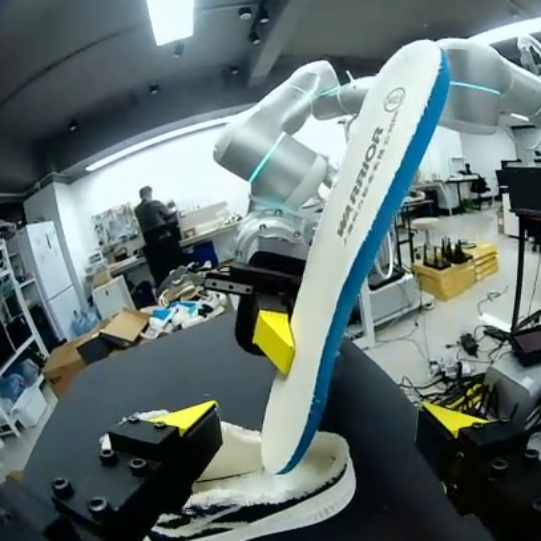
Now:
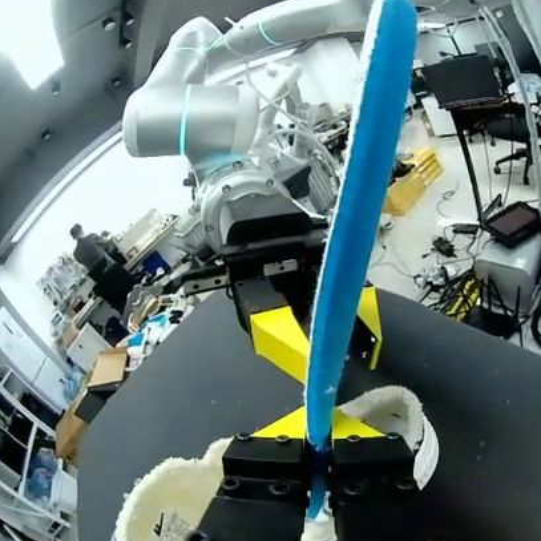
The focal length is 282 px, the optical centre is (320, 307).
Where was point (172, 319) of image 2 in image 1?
[200, 311]
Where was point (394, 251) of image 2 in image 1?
[423, 332]
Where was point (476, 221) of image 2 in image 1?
[508, 329]
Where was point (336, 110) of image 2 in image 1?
[423, 178]
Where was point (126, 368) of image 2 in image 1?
[142, 334]
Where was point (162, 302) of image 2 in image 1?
[198, 292]
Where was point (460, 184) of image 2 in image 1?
[508, 288]
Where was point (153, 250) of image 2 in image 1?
[209, 240]
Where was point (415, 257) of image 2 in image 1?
[439, 344]
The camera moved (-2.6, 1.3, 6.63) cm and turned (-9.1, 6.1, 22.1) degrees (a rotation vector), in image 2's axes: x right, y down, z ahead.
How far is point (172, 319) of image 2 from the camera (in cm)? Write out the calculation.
Same point in image 1: (200, 311)
Lens distortion: too large to triangulate
Depth by eye: about 116.5 cm
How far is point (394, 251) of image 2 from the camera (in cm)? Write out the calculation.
Same point in image 1: (423, 332)
Lens distortion: too large to triangulate
Depth by eye: about 176.6 cm
